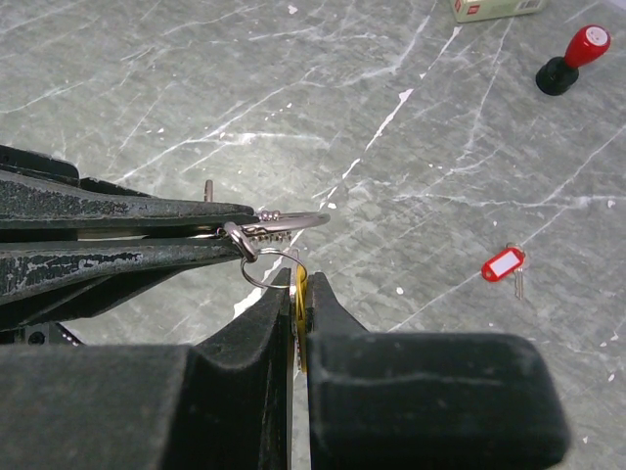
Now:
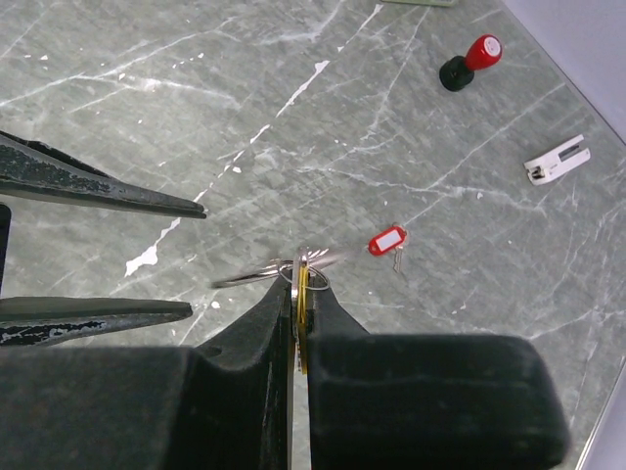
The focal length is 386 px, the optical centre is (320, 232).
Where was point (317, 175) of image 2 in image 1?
[414, 202]
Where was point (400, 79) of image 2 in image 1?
[492, 94]
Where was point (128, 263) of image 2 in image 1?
[236, 306]
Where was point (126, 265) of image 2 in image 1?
[234, 308]
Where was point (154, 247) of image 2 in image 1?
[258, 288]
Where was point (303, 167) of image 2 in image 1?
[399, 196]
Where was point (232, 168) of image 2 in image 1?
[327, 205]
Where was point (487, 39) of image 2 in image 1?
[589, 30]
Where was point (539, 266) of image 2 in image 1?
out of view
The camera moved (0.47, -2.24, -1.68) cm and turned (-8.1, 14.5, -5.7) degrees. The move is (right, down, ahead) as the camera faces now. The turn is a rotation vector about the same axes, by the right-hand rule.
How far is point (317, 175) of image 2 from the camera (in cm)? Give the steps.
Match in image 1: (414, 202)
Lens distortion: small
Without the rotation = (414, 202) rotated by (8.1, -14.5, 5.7) degrees = (321, 152)
Parallax in y = 152 - 175 = -23 px
Pixels from centre = 152 - 232 = -80 px
Depth = (focal length * move down - pixels from centre * move ahead) / parallax = (386 * (-2.24) - (-80) * (-1.68)) / (-23) = (-864.64 - 134.4) / (-23) = -999.04 / (-23) = 43.4 cm
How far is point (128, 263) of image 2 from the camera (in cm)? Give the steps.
Match in image 1: (236, 306)
Lens distortion: small
Without the rotation = (236, 306) rotated by (8.1, -14.5, 5.7) degrees = (123, 240)
Parallax in y = 240 - 263 = -23 px
Pixels from centre = 240 - 232 = 8 px
Depth = (focal length * move down - pixels from centre * move ahead) / parallax = (386 * (-2.24) - 8 * (-1.68)) / (-23) = (-864.64 - (-13.44)) / (-23) = -851.2 / (-23) = 37.0 cm
